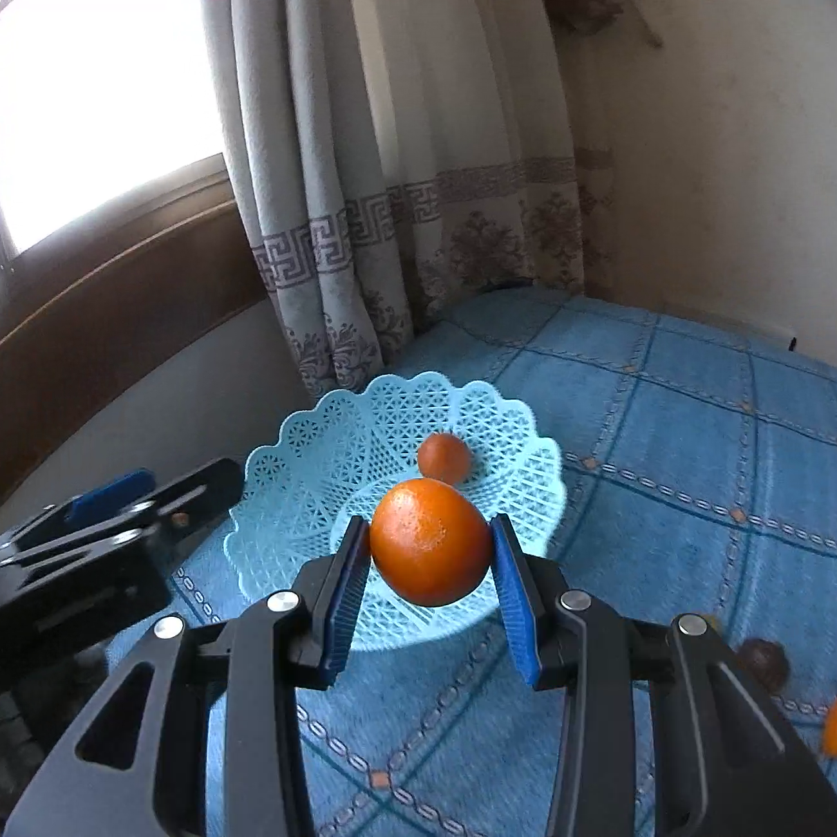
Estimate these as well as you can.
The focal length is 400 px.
What's the orange at (x=431, y=545)'s width?

around 38 millimetres

What's the distance from my viewpoint to the orange at (x=431, y=545)?

around 104 millimetres

The orange at (x=431, y=545) to the light blue lattice basket at (x=338, y=454), how far?

around 225 millimetres

Tell me how far into the scene the light blue lattice basket at (x=338, y=454) sits, measured from the camera.

around 316 millimetres

